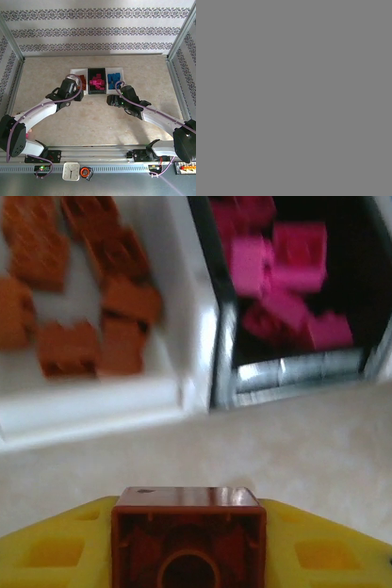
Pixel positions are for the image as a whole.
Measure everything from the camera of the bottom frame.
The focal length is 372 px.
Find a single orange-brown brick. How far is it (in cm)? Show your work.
Location: (188, 532)
Opposite edges: (111, 547), (266, 547)
Span in pixels = 266 - 111 = 155 px
Physical span ~ 3.0 cm
Distance = focal length * physical span / span in pixels = 372 * 3.0 / 155 = 7.2 cm
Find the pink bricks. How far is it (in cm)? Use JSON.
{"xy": [281, 268], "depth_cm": 23.0}
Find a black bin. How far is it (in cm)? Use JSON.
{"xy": [295, 385], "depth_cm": 22.4}
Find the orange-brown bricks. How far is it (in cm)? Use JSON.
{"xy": [42, 256], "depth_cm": 21.9}
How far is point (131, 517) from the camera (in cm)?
7.8
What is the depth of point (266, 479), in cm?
23.6
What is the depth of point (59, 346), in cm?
19.5
